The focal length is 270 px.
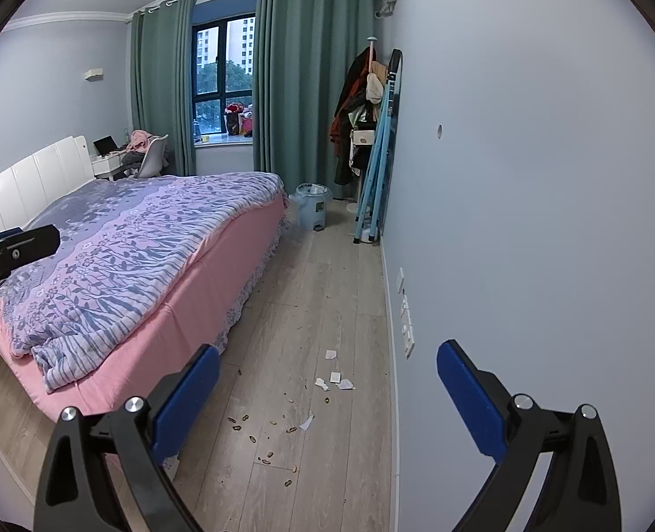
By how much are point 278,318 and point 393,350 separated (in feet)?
1.880

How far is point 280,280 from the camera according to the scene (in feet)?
5.036

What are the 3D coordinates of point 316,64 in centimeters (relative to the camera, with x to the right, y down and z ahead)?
(-8.9, -172.0, 181.1)

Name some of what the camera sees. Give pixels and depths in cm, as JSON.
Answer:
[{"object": "pale blue wall", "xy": [529, 201], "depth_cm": 29.3}, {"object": "liner", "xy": [302, 199], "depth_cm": 193.1}]

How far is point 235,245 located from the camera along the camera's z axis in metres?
1.158

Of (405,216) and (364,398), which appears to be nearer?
(364,398)

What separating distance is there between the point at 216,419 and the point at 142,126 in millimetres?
2982

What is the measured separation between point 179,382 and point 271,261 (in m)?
1.640

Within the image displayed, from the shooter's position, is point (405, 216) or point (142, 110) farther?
point (142, 110)

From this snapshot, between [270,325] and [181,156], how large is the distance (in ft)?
7.059

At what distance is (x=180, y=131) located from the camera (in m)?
2.155

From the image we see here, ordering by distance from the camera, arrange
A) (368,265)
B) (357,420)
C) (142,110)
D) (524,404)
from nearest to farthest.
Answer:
(524,404) → (357,420) → (368,265) → (142,110)

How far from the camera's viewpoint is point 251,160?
2.482 meters

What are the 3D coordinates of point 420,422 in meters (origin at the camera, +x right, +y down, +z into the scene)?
(0.256, 0.428, 0.616)

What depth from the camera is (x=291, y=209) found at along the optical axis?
7.700ft

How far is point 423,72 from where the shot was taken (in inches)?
32.03

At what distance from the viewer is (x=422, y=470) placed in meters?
0.503

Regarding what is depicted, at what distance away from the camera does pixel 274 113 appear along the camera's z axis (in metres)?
2.041
